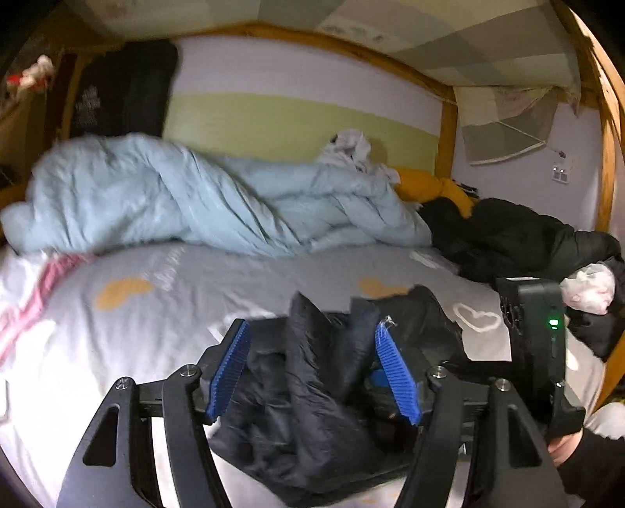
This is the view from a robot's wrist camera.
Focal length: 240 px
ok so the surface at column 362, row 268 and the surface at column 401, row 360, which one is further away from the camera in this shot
the surface at column 362, row 268
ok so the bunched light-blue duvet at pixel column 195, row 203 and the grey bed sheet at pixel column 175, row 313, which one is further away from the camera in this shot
the bunched light-blue duvet
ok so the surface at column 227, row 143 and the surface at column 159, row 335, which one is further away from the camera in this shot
the surface at column 227, row 143
